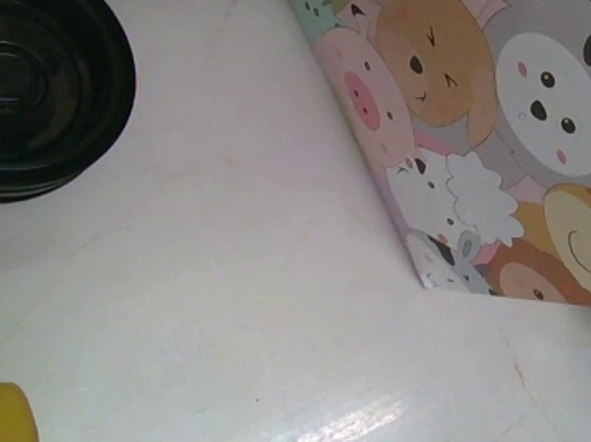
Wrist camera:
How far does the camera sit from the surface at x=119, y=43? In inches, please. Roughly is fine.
10 inches from the camera.
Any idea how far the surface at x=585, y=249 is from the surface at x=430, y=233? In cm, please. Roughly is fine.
That's roughly 9 centimeters.
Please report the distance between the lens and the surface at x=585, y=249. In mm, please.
Maybe 225 millimeters.
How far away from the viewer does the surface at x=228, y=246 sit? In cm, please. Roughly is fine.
I'd estimate 30 centimeters.
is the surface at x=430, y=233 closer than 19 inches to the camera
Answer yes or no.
yes
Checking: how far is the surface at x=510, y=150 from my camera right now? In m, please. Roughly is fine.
Approximately 0.23 meters.
